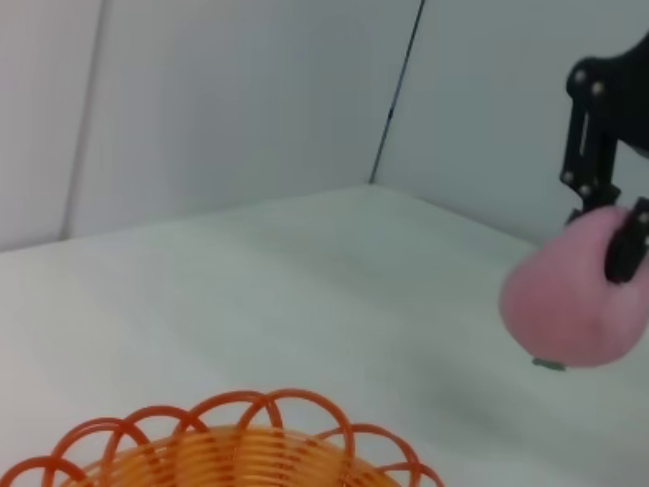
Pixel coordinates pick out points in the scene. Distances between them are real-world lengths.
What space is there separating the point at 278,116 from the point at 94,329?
28.9cm

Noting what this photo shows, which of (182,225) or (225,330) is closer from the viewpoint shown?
(225,330)

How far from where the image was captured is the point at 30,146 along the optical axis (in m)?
0.548

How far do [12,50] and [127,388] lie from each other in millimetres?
185

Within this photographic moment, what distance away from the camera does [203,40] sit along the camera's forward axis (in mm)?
638

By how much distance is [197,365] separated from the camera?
0.489 metres

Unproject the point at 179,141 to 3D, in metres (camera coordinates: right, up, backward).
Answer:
(-0.093, 0.065, -0.654)

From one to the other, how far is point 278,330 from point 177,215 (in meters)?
0.165

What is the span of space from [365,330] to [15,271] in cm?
19.4

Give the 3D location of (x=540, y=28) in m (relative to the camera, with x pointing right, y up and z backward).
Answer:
(0.182, 0.180, -0.846)

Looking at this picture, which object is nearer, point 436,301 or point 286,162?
point 436,301

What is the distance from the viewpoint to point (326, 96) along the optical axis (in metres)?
0.793

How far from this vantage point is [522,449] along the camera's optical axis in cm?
48.8

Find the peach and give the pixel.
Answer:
(567, 312)

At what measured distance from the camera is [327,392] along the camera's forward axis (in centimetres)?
49.6

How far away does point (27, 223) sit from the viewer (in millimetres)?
571

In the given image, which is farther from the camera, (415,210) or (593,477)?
(415,210)

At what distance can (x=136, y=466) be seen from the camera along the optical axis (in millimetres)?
336
